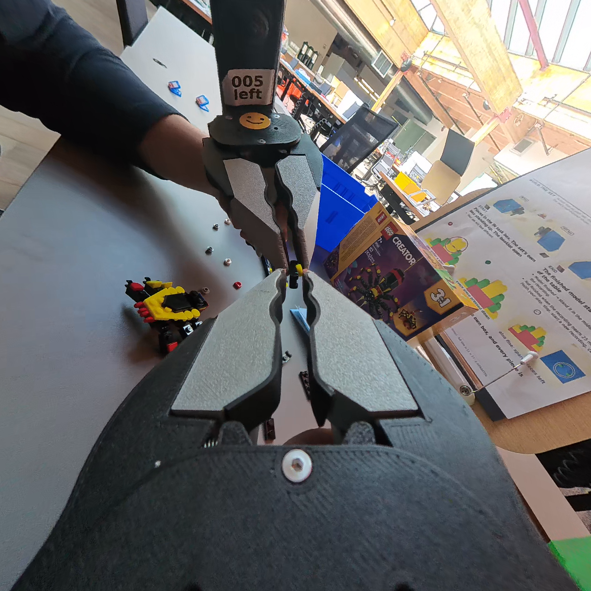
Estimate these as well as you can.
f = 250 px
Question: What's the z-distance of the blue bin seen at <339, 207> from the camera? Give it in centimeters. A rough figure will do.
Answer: About 43 centimeters

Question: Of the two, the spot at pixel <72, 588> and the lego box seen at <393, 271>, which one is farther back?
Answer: The lego box seen at <393, 271>

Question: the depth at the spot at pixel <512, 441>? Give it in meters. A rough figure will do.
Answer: About 0.28 meters

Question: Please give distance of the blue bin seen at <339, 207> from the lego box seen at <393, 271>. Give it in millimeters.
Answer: About 160 millimeters

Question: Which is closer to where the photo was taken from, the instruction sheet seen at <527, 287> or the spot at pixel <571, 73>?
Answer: The instruction sheet seen at <527, 287>

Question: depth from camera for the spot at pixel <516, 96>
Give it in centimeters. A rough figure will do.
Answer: About 495 centimeters

